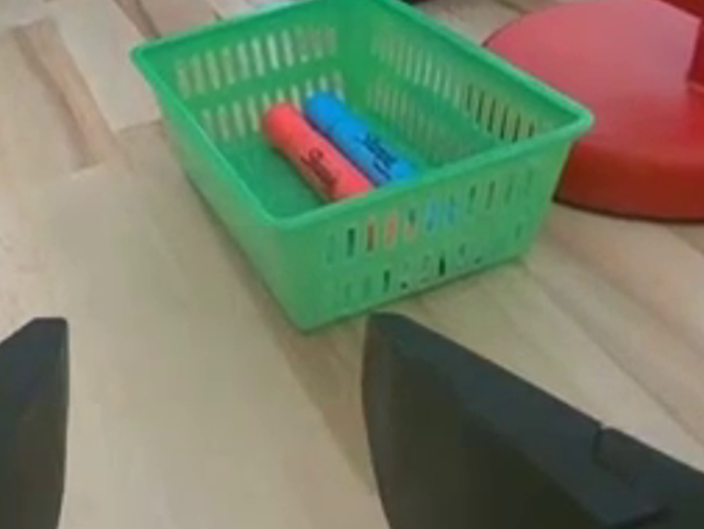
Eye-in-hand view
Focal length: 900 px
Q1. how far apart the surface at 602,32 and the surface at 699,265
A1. 132 millimetres

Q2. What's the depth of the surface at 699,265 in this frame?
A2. 336 millimetres

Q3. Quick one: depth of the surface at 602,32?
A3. 419 millimetres

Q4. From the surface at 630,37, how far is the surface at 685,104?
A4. 58 millimetres

